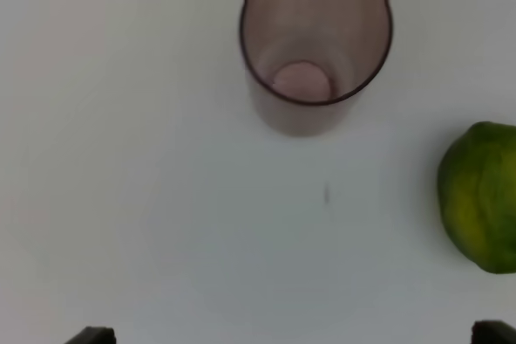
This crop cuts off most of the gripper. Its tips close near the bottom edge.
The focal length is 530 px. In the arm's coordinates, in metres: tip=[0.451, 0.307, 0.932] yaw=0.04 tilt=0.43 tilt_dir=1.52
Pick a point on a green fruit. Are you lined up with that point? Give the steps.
Green fruit: pixel (495, 196)
Going straight down, the gripper lands at: (268, 271)
Error right in the picture ≈ 0.116 m
Error up in the picture ≈ 0.042 m
Picture right, in the arm's axes = (cos(yaw), sin(yaw)) = (cos(0.04), sin(0.04)) = (0.999, 0.040)
Picture up, in the arm's axes = (-sin(yaw), cos(yaw)) = (-0.040, 0.999)
Move = error right × picture right + error up × picture up = 0.116 × (0.999, 0.040) + 0.042 × (-0.040, 0.999) = (0.114, 0.047) m
Target = tip + move = (0.451, 0.307) + (0.114, 0.047) = (0.565, 0.354) m
Length of the move = √(0.114² + 0.047²) = 0.123 m
Lined up (within 0.02 m)? 0.123 ≥ 0.02, so no
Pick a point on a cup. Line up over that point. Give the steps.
Cup: pixel (315, 65)
Going straight down, the gripper lands at: (268, 271)
Error right in the picture ≈ 0.031 m
Error up in the picture ≈ 0.129 m
Picture right, in the arm's axes = (cos(yaw), sin(yaw)) = (cos(0.04), sin(0.04)) = (0.999, 0.040)
Picture up, in the arm's axes = (-sin(yaw), cos(yaw)) = (-0.040, 0.999)
Move = error right × picture right + error up × picture up = 0.031 × (0.999, 0.040) + 0.129 × (-0.040, 0.999) = (0.026, 0.130) m
Target = tip + move = (0.451, 0.307) + (0.026, 0.130) = (0.477, 0.437) m
Length of the move = √(0.026² + 0.130²) = 0.133 m
Already lined up (within 0.02 m)? 0.133 ≥ 0.02, so no
